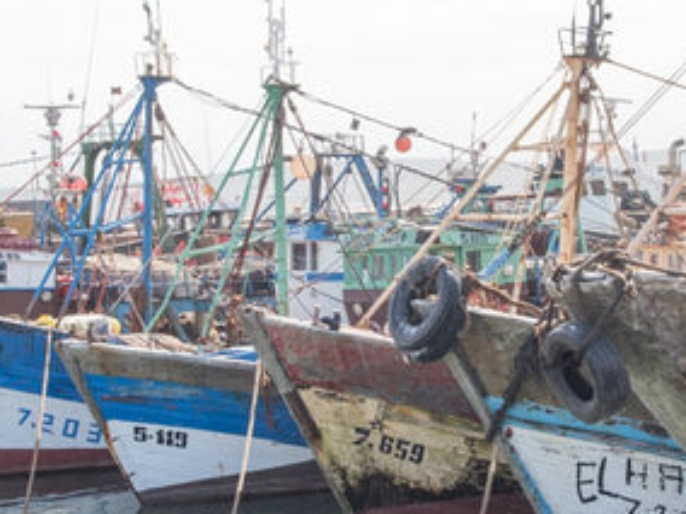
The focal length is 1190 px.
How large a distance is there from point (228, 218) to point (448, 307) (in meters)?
23.2

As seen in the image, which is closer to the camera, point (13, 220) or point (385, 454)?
point (385, 454)

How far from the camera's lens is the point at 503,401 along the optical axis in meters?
8.96

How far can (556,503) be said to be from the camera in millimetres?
9798

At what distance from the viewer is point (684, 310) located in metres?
6.14

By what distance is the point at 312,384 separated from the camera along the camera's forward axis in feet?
39.7

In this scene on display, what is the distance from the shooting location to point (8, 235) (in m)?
23.4

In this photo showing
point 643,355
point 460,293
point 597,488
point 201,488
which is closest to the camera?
point 643,355

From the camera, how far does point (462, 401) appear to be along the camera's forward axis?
11.3 meters

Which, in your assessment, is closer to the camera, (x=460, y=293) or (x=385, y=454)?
(x=460, y=293)

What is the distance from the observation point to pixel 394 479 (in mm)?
12215

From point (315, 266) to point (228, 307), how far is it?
13.8 feet

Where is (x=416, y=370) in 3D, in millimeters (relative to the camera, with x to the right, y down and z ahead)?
(708, 1087, 11327)

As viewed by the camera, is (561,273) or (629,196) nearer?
(561,273)

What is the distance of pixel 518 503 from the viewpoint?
1239 cm

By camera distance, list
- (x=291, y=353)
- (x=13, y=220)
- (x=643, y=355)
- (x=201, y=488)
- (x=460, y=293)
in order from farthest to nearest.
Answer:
(x=13, y=220), (x=201, y=488), (x=291, y=353), (x=460, y=293), (x=643, y=355)

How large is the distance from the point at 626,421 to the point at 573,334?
10.0ft

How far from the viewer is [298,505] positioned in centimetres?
1442

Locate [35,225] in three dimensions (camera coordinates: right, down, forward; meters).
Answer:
(-8.51, -0.87, 33.11)

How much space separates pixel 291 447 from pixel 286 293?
1.88 m

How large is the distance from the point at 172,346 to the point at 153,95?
3829 mm

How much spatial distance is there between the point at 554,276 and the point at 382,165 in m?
14.8

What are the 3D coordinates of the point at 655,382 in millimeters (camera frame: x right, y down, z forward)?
(1710, 687, 6424)
